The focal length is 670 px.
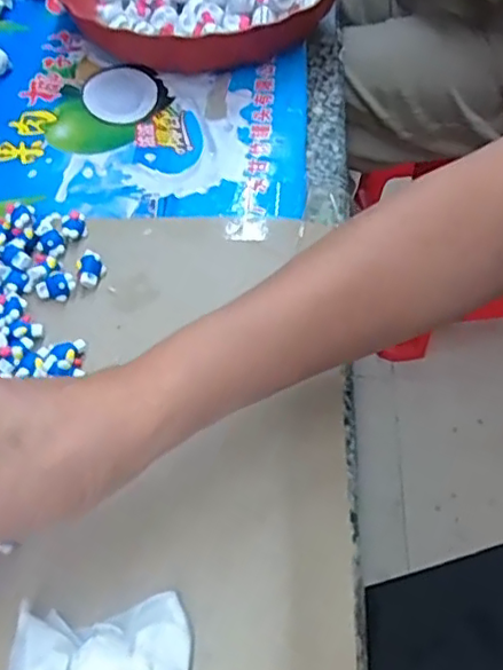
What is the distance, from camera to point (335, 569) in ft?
1.009

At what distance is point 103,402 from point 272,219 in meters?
0.221

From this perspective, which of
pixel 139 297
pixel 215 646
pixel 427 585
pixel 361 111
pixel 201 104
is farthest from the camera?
pixel 361 111

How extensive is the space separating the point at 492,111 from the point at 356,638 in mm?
697

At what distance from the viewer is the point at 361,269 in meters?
0.293

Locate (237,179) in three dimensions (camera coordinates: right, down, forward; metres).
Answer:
(-0.009, -0.106, 0.452)

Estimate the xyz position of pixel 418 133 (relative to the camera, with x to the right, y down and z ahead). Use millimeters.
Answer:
(211, -255, 843)

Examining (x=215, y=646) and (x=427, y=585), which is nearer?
(x=215, y=646)

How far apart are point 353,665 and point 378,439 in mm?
849

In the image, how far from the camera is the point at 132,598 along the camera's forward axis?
0.937ft

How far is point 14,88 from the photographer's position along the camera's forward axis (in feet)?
1.724

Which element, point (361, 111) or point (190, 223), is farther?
point (361, 111)

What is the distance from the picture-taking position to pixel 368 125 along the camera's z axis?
846mm

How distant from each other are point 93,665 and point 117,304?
0.645ft

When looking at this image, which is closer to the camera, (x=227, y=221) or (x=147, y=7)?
(x=227, y=221)

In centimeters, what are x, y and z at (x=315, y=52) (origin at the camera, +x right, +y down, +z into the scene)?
(5.3, -23.6, 55.4)

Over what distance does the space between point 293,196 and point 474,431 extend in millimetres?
782

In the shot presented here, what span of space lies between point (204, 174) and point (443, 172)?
0.191m

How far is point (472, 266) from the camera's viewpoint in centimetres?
30.5

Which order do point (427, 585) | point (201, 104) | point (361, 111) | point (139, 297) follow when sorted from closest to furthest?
point (139, 297) < point (427, 585) < point (201, 104) < point (361, 111)

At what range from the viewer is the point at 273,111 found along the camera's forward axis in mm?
491

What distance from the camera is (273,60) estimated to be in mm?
525

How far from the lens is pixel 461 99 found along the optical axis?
79.7 cm
